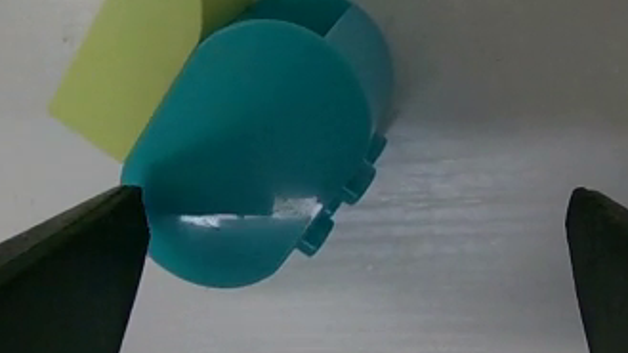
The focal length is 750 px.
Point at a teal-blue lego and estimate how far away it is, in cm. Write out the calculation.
Location: (262, 138)
Edge pixels: (178, 274), (356, 7)
Apparent span = √((356 − 178)² + (274 − 7)²) = 321 px
Actual span ≈ 6.7 cm
Distance from the camera = focal length × actual span ÷ apparent span = 750 × 6.7 ÷ 321 = 15.7 cm
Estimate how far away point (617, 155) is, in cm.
16.8
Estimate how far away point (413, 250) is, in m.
0.184
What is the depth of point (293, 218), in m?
0.149
